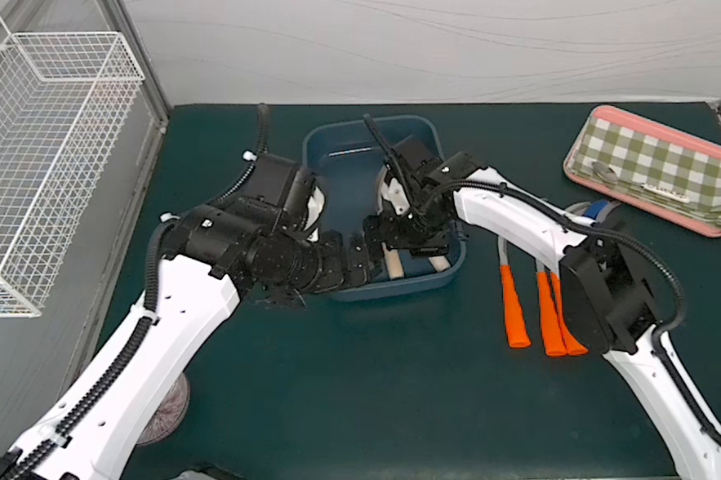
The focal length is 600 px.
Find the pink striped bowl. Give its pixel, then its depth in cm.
(172, 411), 83.6 cm
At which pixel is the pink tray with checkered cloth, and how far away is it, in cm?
(683, 178), 112.0 cm
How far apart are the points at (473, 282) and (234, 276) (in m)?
0.54
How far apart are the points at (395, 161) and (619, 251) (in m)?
0.34
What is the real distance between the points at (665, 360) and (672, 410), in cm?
5.3
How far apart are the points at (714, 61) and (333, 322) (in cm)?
88.9
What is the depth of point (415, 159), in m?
0.84
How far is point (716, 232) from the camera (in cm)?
104.3
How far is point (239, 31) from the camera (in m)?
1.12
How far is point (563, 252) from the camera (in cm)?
63.2
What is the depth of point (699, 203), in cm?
107.8
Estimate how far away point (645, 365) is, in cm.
64.3
